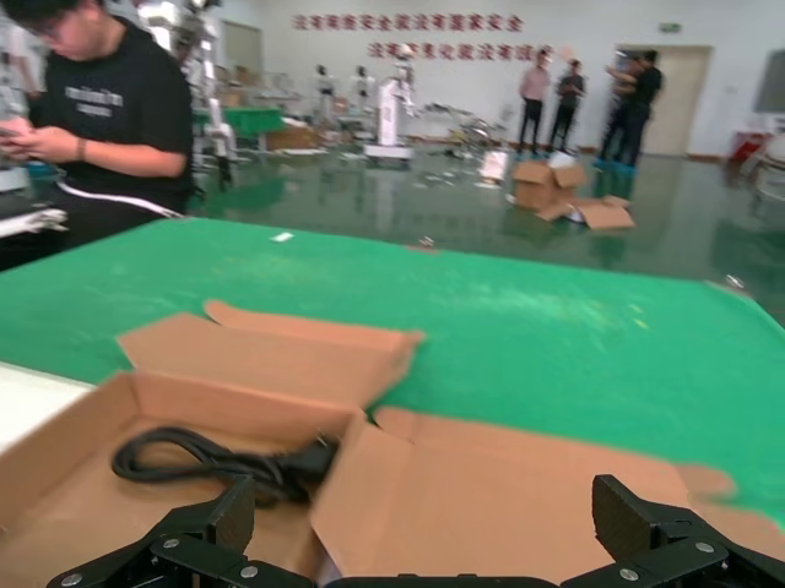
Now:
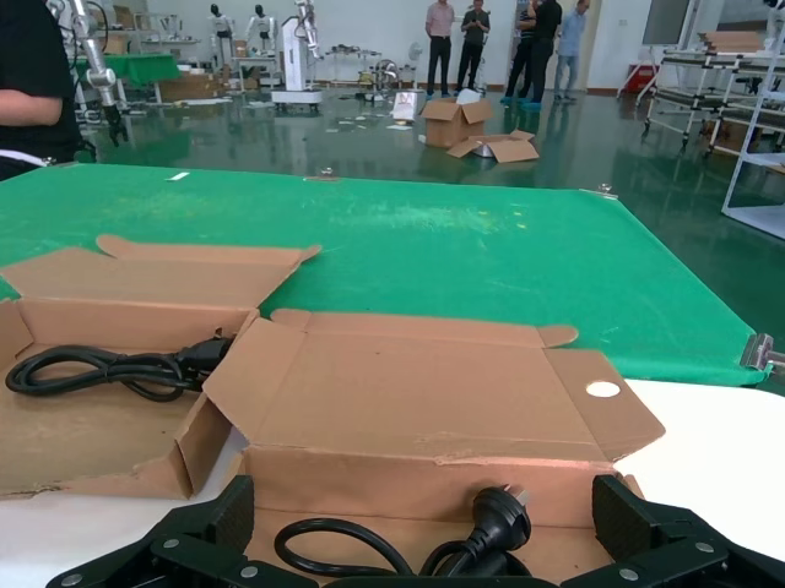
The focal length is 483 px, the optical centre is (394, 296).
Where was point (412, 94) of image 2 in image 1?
[502, 154]
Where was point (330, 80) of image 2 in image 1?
[421, 136]
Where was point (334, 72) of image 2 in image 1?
[425, 129]
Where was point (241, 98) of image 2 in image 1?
[336, 150]
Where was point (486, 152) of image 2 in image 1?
[577, 216]
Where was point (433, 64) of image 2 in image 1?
[524, 124]
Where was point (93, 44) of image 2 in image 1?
[216, 103]
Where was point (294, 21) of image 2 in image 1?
[393, 81]
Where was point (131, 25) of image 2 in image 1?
[247, 82]
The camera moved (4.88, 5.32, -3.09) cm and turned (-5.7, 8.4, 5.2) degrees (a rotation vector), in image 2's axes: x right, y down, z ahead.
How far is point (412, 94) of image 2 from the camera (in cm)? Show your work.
Same point in image 1: (502, 154)
Lens distortion: small
Corrected for the turn = (502, 154) rotated by (5.7, -8.4, -5.2) degrees = (416, 97)
Parallax in x = 416 - 412 = 4 px, too small to triangulate
Estimated depth: about 504.6 cm
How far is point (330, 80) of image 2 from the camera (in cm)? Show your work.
Same point in image 1: (421, 136)
Lens distortion: small
Corrected for the turn = (421, 136) rotated by (5.7, -8.4, -5.2) degrees = (332, 81)
Parallax in x = 332 - 330 = 2 px, too small to triangulate
Estimated depth: about 656.6 cm
